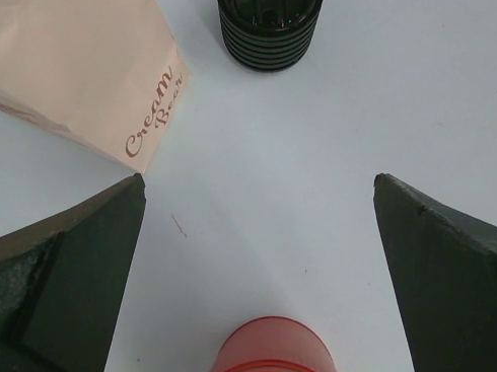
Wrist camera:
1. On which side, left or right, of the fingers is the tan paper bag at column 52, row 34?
left
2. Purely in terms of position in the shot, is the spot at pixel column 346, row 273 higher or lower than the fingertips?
lower
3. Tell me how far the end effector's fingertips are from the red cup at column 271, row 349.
around 0.142 m
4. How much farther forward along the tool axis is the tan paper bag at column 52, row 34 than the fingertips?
around 0.088 m
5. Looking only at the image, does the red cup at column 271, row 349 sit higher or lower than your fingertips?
lower
